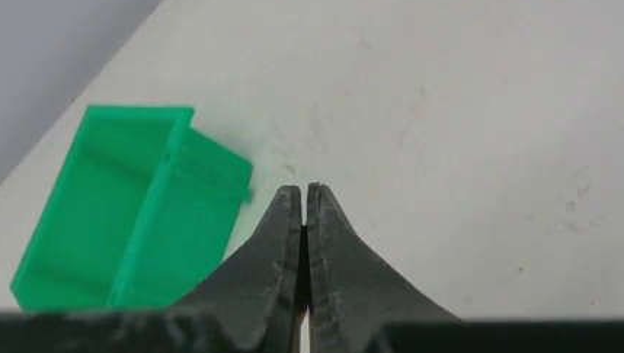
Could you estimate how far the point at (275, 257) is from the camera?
Around 98 millimeters.
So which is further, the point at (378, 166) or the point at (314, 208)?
The point at (378, 166) sits farther back.
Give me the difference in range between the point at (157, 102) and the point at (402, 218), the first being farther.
Around 188 millimeters, I think.
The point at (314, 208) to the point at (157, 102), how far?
About 456 millimeters.
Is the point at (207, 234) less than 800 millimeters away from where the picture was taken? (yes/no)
yes
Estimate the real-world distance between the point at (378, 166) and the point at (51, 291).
The distance is about 250 millimeters.
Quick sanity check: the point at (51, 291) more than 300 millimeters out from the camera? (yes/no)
yes
